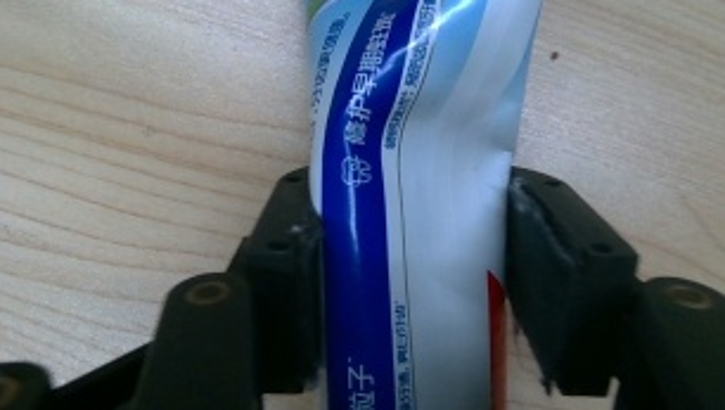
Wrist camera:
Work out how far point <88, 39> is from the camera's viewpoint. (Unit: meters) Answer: About 0.11 meters
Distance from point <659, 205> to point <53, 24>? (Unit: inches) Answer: About 6 inches
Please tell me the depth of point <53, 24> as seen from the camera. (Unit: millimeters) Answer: About 114 millimeters
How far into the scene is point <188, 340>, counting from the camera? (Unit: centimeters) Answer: About 6 centimeters
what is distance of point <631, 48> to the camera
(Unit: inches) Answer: About 5 inches
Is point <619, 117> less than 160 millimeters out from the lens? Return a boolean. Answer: True
